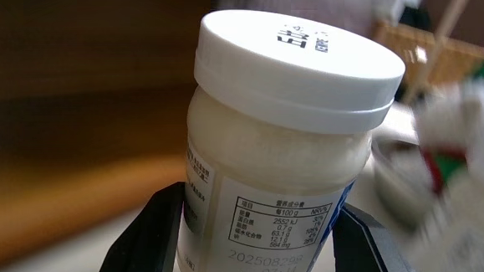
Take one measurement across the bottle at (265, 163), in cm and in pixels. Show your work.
Real size: about 4.5 cm
Opposite edges: (188, 150), (355, 180)
Apparent size = sqrt((355 - 188)^2 + (180 - 150)^2) = 170 px
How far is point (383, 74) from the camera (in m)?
0.070
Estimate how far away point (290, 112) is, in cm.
6.9
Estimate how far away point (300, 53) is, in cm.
7.1
